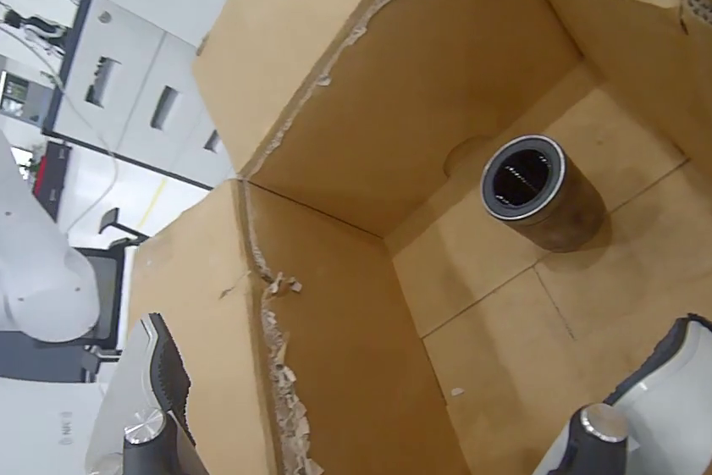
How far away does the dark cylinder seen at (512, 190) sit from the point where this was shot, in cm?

25.9 centimeters.

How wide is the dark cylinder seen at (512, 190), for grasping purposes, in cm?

4.9 centimeters.

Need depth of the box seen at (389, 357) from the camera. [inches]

12.0 inches.

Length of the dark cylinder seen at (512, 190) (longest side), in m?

0.080 meters.

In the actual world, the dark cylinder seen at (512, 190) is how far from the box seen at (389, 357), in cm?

14.6 centimeters.

